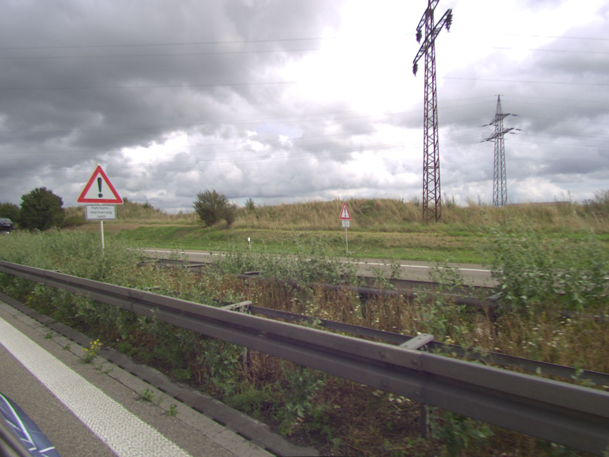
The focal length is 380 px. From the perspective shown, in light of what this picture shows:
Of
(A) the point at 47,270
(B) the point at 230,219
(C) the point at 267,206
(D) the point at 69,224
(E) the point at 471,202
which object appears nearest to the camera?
(A) the point at 47,270

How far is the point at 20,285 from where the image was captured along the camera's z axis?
989 cm

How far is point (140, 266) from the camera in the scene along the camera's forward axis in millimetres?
9061

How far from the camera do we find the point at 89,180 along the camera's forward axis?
10.3 meters

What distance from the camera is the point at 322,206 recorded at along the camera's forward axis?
3543cm

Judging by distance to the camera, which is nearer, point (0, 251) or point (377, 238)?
point (0, 251)

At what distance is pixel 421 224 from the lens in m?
25.5

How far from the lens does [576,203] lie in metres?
22.3

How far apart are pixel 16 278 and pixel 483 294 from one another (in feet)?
36.1

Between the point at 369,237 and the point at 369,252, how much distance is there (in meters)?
1.92

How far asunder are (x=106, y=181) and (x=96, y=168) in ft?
1.37

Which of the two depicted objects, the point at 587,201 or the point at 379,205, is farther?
the point at 379,205

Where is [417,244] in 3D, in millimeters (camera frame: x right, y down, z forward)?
(6045, 831, 20087)

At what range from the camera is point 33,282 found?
9.04 m

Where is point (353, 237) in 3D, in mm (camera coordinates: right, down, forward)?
(3103, 568, 23906)

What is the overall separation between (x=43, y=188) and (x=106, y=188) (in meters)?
86.9

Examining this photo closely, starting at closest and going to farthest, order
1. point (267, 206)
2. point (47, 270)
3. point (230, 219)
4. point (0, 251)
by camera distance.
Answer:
point (47, 270) < point (0, 251) < point (230, 219) < point (267, 206)

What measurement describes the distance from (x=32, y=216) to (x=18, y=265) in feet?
278

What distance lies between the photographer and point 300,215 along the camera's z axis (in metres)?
36.2

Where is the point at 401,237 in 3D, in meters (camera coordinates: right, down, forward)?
(5.55, 0.51, 21.46)

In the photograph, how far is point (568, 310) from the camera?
323cm

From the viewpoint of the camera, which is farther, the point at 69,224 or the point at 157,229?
the point at 69,224

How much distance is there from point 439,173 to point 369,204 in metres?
8.29
